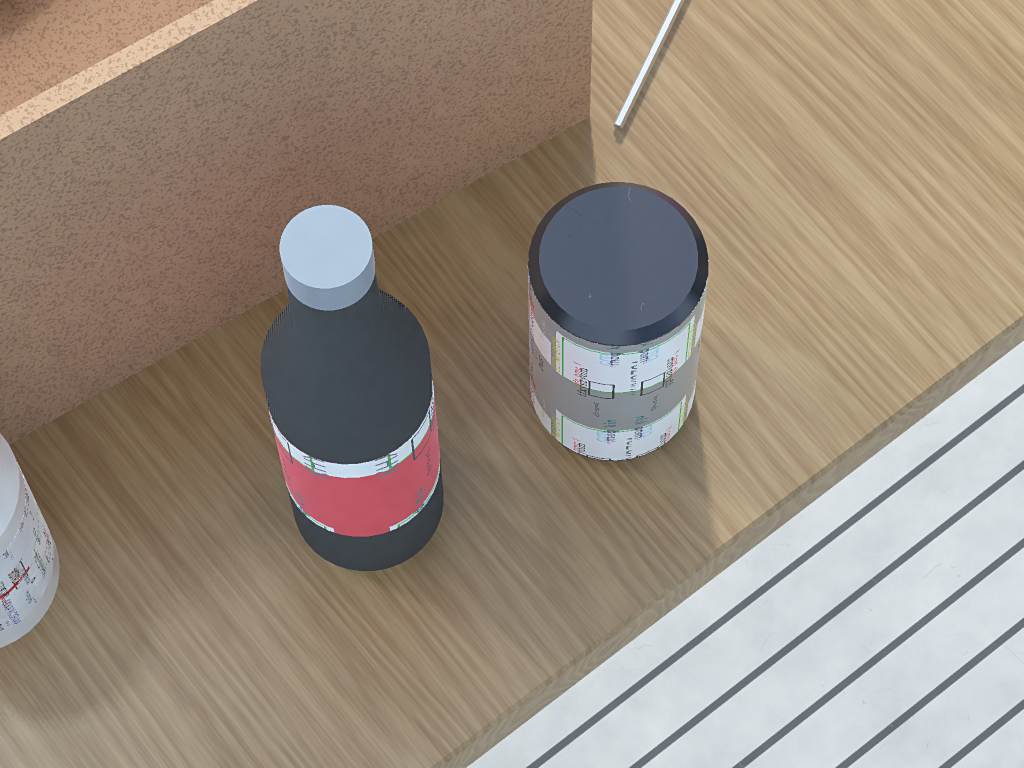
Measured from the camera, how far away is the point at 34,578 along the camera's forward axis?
3.599 feet

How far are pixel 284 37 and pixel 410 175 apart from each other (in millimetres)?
158

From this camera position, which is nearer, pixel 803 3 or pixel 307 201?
pixel 307 201

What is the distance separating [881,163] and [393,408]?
29.5 cm

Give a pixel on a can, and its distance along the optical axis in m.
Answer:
[615, 319], 1.040 m

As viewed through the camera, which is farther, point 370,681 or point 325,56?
point 370,681

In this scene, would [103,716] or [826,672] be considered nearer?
[103,716]

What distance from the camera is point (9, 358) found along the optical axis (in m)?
1.095

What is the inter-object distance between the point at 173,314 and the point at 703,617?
0.867 m

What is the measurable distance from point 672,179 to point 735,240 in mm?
38

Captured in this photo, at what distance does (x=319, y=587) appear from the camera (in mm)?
1131

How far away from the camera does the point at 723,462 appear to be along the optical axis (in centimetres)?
114.9

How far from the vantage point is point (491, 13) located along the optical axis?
3.560ft

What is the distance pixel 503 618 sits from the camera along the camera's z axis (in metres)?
1.125

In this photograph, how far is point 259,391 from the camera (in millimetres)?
1164

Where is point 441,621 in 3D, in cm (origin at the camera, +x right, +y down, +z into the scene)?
(-2.7, 9.3, 112.5)

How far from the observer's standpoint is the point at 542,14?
3.640 feet

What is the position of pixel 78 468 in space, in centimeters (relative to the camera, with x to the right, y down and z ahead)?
(-17.3, 3.4, 115.2)
